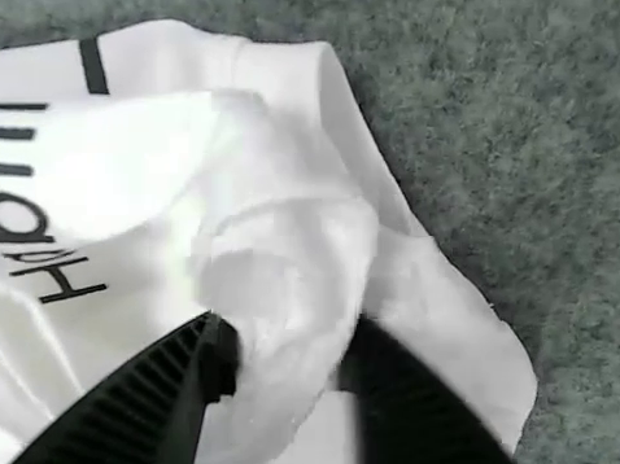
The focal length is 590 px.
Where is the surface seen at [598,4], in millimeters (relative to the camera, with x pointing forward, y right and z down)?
(144, 67, -53)

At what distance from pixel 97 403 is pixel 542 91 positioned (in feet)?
0.41

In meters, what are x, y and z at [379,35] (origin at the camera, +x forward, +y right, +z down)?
(0.141, 0.016, -0.046)

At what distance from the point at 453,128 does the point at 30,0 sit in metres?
0.10

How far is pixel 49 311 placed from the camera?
0.15 meters

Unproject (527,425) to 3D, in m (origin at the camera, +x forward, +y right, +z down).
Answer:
(0.185, 0.065, 0.058)

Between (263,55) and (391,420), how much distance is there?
8.3 cm

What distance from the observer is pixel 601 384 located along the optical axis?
0.18m

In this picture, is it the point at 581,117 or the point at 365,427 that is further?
the point at 581,117

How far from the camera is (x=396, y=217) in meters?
0.15

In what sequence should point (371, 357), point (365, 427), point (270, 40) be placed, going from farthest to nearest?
1. point (270, 40)
2. point (371, 357)
3. point (365, 427)

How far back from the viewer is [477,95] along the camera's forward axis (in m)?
0.15

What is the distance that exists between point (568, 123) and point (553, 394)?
0.262 ft

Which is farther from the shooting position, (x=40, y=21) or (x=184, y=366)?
(x=40, y=21)

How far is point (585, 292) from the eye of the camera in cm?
17.1

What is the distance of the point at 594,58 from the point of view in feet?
0.49

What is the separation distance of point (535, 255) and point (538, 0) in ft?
0.21

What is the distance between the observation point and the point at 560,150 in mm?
156

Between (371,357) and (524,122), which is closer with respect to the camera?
(371,357)

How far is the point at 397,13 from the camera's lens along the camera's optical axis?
14.0 cm

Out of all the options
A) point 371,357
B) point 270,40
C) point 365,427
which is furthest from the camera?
point 270,40

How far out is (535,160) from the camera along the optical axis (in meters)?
0.16
